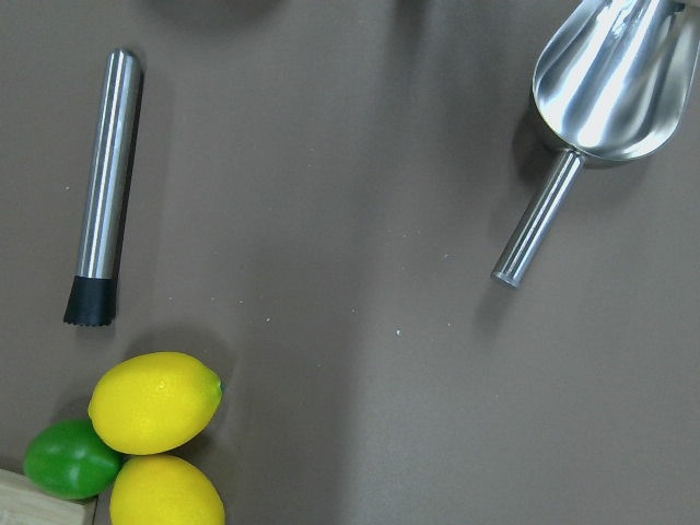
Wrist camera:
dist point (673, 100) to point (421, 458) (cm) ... 29.5
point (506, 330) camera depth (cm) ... 36.3
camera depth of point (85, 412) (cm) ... 39.1
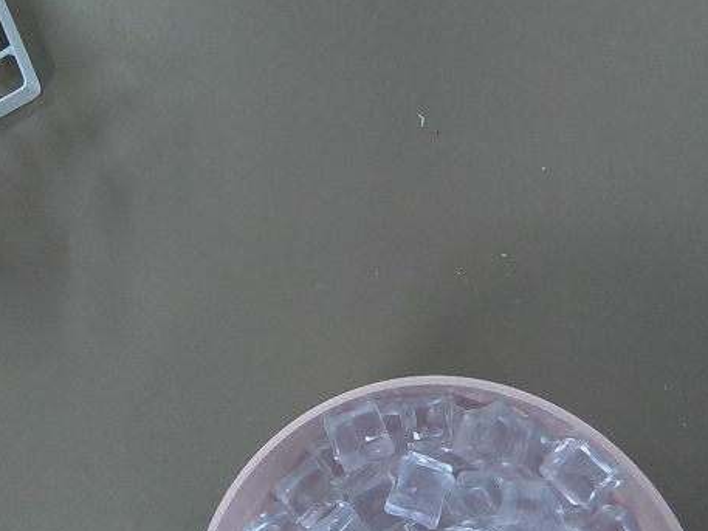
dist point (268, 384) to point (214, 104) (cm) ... 16.0
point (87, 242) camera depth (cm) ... 41.5
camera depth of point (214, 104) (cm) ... 40.9
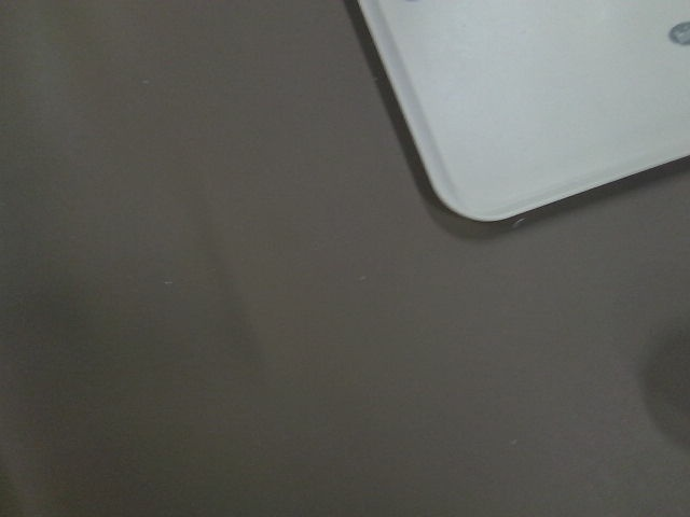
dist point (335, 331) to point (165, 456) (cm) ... 12.2
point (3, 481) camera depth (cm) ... 29.0
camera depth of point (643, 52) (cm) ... 32.7
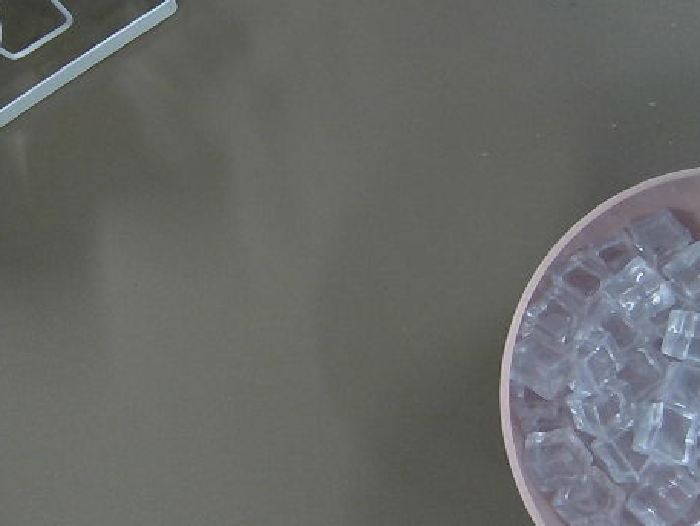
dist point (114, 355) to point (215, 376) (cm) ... 5.9
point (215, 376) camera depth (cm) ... 40.0
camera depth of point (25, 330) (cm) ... 40.5
